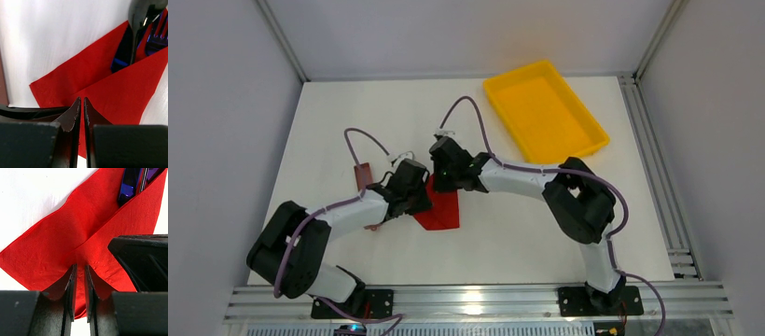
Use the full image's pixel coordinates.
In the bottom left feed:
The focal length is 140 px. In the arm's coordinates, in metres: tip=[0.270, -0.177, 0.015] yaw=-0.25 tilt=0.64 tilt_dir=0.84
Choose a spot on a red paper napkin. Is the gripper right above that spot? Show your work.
Red paper napkin: at (58, 238)
Where the gripper would land: (79, 268)
Offset right in the picture ≈ -0.022 m
Offset up in the picture ≈ 0.036 m
Picture right, in the arm's axes = (cos(yaw), sin(yaw)) = (cos(-0.25), sin(-0.25)) = (0.969, -0.247)
Picture up, in the arm's axes = (-sin(yaw), cos(yaw)) = (0.247, 0.969)
Move = offset right × picture right + offset up × picture up = -0.022 × (0.969, -0.247) + 0.036 × (0.247, 0.969) = (-0.012, 0.040) m
Goal = tip + move = (0.270, -0.177) + (-0.012, 0.040) = (0.258, -0.137) m
Distance to move = √((-0.012)² + 0.040²) = 0.042 m
Lined up (within 0.02 m)? 0.042 ≥ 0.02, so no
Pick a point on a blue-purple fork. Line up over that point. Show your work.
Blue-purple fork: at (127, 185)
Where the gripper would land: (79, 268)
Offset right in the picture ≈ 0.050 m
Offset up in the picture ≈ 0.085 m
Picture right, in the arm's axes = (cos(yaw), sin(yaw)) = (cos(-0.25), sin(-0.25)) = (0.969, -0.247)
Picture up, in the arm's axes = (-sin(yaw), cos(yaw)) = (0.247, 0.969)
Move = offset right × picture right + offset up × picture up = 0.050 × (0.969, -0.247) + 0.085 × (0.247, 0.969) = (0.069, 0.070) m
Goal = tip + move = (0.270, -0.177) + (0.069, 0.070) = (0.339, -0.107) m
Distance to move = √(0.069² + 0.070²) = 0.098 m
Lined up before the move (within 0.02 m)? 0.098 ≥ 0.02, so no
